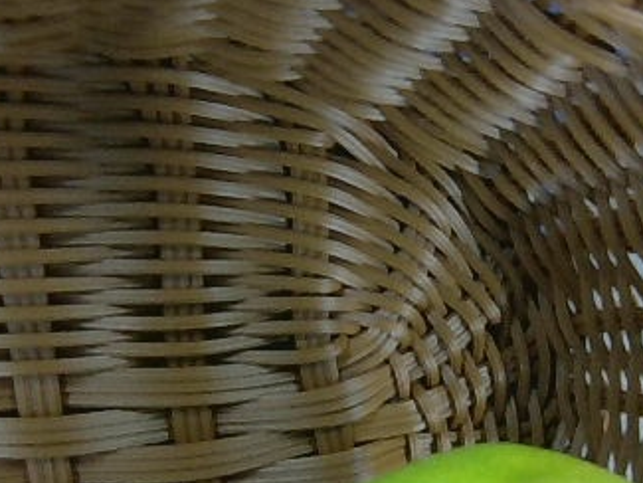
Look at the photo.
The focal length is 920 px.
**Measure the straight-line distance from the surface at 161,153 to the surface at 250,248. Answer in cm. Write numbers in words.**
Three centimetres

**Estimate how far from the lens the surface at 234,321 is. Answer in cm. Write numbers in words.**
Twenty centimetres

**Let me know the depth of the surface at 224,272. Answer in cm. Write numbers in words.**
Twenty centimetres

